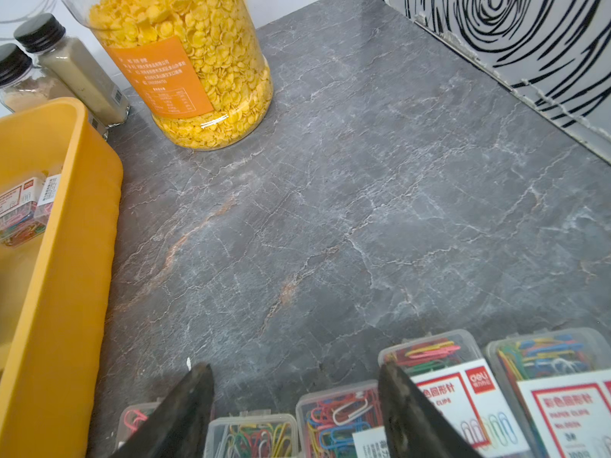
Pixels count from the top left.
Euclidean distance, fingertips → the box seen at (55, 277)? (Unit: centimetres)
About 17.3 cm

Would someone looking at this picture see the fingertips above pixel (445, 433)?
Yes

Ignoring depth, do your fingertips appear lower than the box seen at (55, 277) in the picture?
Yes

